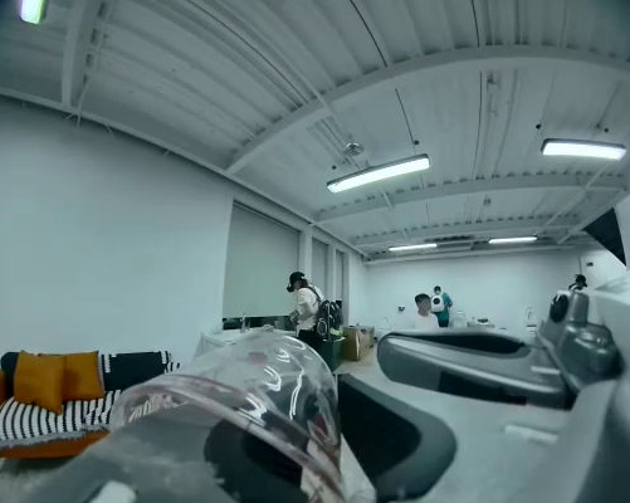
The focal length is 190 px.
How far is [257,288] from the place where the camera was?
2.53 meters

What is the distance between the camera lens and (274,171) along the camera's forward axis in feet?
7.85

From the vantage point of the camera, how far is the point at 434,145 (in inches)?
67.96

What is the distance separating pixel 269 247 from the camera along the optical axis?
285.2 centimetres

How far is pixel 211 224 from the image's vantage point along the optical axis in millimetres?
2037

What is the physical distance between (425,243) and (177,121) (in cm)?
467.7

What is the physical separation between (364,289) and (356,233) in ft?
5.04

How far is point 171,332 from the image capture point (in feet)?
4.76

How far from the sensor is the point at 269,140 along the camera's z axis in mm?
1646

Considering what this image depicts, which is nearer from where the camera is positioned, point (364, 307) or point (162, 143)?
point (162, 143)

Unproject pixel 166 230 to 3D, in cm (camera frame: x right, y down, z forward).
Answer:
(-144.4, -23.8, 159.8)

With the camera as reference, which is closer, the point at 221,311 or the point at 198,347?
the point at 198,347

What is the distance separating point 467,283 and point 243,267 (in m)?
4.67

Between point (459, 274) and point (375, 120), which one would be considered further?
point (459, 274)

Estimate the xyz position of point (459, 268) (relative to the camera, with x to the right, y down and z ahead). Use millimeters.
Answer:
(3409, 319, 3822)

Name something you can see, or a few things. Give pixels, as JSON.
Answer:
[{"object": "cup", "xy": [259, 385]}]

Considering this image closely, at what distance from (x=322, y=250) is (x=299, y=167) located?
2044 millimetres

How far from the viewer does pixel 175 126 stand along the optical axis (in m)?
1.53
